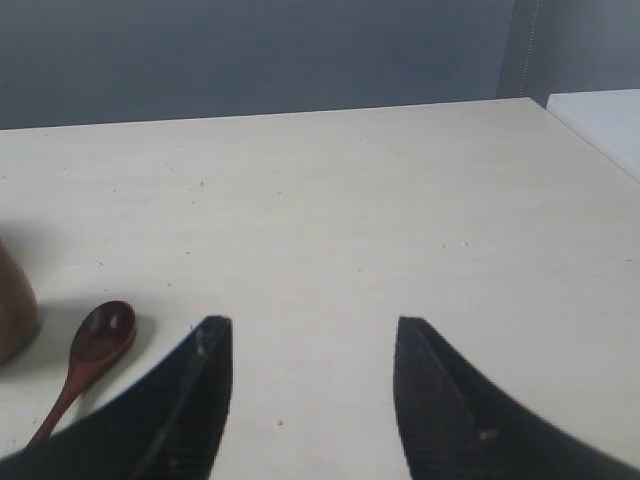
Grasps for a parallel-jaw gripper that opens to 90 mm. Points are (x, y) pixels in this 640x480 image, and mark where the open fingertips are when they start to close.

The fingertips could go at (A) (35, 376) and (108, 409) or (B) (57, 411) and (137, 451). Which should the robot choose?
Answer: A

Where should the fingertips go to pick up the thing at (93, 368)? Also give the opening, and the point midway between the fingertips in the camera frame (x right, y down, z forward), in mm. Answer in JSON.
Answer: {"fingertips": [[52, 351], [149, 353]], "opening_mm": 66, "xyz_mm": [-145, 89, 331]}

